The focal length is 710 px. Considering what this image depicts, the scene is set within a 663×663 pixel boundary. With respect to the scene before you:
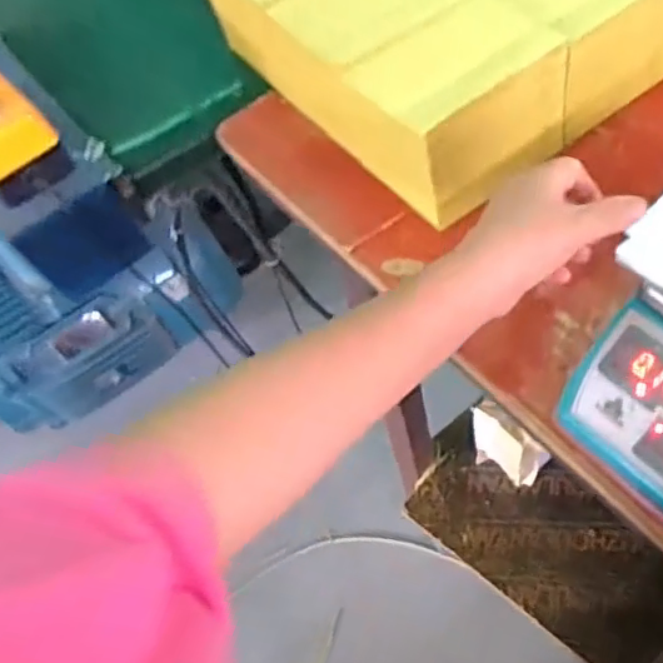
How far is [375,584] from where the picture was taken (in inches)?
50.79

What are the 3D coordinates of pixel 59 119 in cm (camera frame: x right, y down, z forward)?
(-23.0, -18.5, 74.8)

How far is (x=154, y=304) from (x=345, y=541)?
1.760 ft

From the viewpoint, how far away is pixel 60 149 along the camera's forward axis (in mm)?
731

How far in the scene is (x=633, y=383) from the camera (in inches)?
18.30

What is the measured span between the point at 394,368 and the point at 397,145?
0.279 m

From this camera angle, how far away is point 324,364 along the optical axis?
37.1 centimetres

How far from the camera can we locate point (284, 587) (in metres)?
1.286

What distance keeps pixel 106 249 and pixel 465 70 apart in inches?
15.58

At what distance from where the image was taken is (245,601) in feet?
4.151

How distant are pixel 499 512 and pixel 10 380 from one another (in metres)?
0.803

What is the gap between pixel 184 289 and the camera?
51.71 inches

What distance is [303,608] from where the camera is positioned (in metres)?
1.280

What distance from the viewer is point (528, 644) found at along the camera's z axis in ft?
3.896

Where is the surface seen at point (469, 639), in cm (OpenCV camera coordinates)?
(25.7, 57.5, 123.5)

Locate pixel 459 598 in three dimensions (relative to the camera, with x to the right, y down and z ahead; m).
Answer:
(0.243, 0.505, 1.262)
